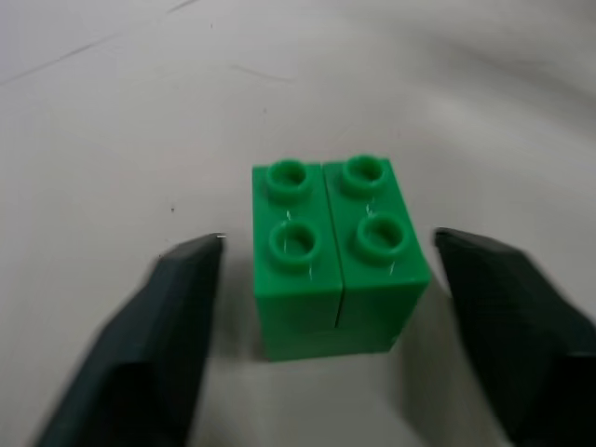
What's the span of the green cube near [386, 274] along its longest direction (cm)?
4.0 centimetres.
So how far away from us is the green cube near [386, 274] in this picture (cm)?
7.1 centimetres.
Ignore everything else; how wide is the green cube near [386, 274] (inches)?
0.7 inches.
